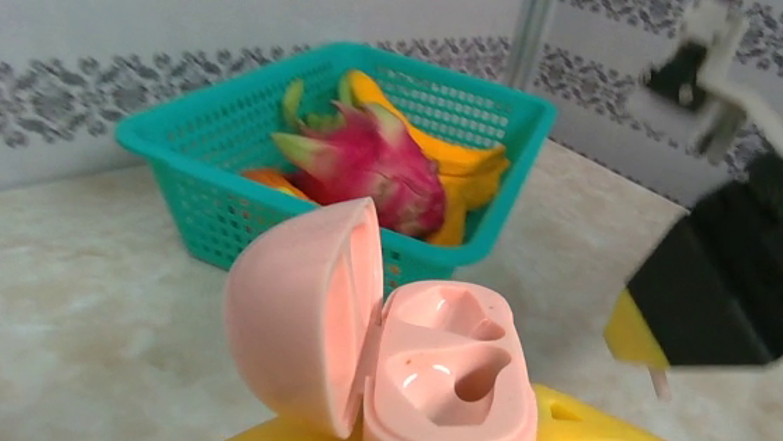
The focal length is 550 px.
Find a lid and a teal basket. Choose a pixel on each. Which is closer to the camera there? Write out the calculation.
Lid: at (303, 290), depth ≈ 6.2 cm
Teal basket: at (198, 139), depth ≈ 42.8 cm
Compare the depths: 6.2 < 42.8
Closer: lid
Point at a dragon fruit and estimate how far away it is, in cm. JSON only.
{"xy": [357, 156], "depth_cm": 42.7}
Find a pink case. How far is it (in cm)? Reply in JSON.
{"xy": [435, 364], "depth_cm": 7.7}
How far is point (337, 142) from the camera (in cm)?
43.1
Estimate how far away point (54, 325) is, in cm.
34.6
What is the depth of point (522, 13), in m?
0.845
